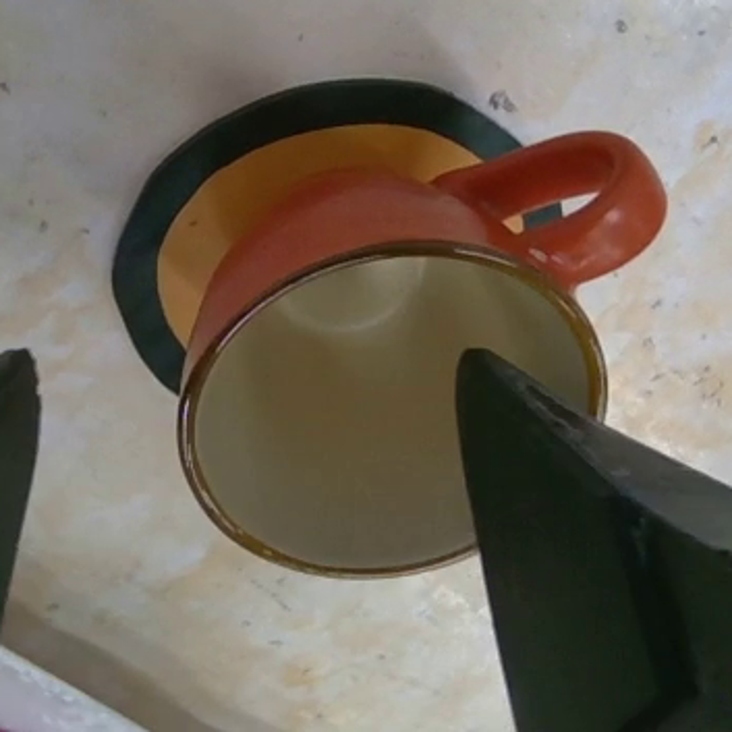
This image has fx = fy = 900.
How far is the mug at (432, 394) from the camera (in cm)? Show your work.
Actual size ≈ 6.4 cm
Opposite edges: (399, 177), (458, 558)
Size in pixels = √((458 − 399)² + (558 − 177)²) = 386 px
Distance from the camera = focal length × actual size / size in pixels = 900 × 6.4 / 386 = 14.9 cm
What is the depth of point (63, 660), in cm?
23.7
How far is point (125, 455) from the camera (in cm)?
20.6
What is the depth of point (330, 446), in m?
0.15
